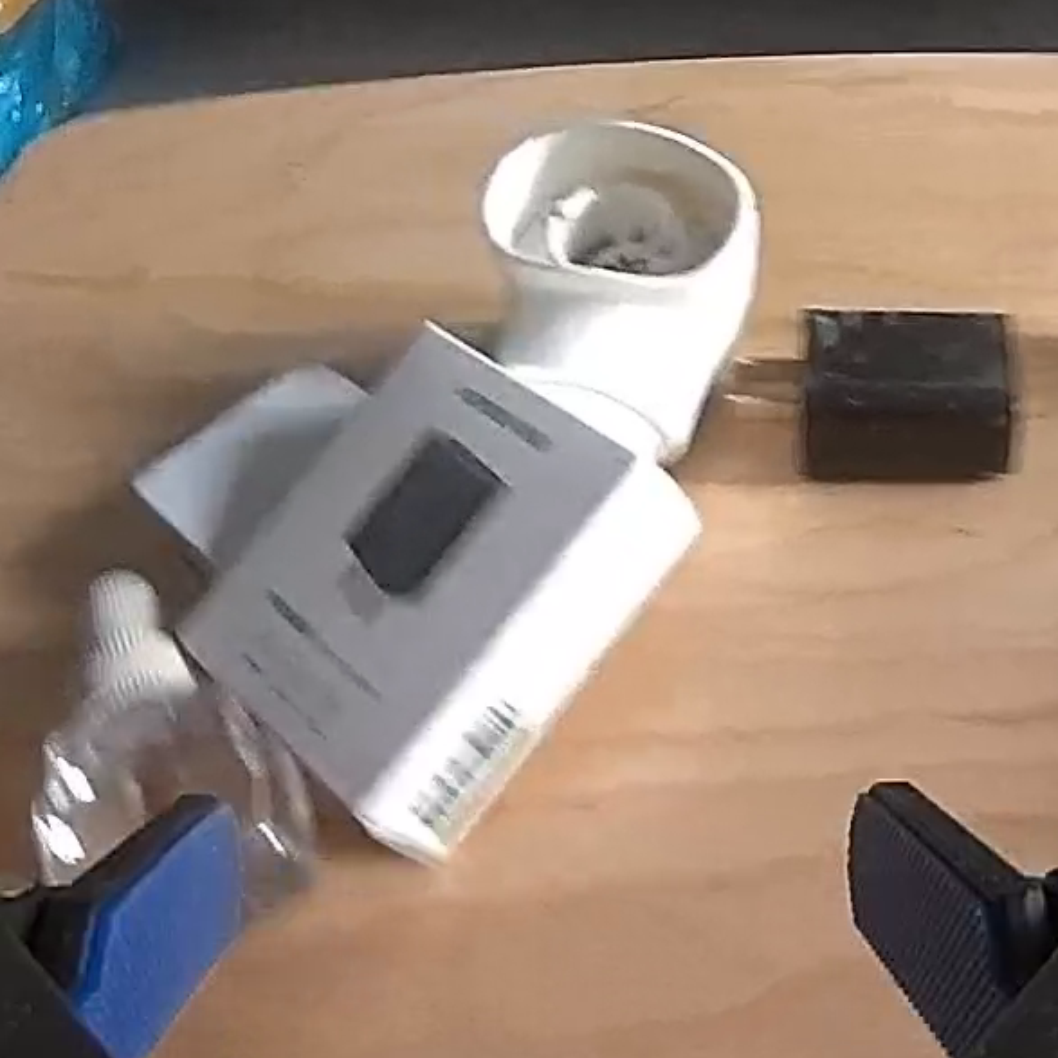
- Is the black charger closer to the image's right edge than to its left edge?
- yes
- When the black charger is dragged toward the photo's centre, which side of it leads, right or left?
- left
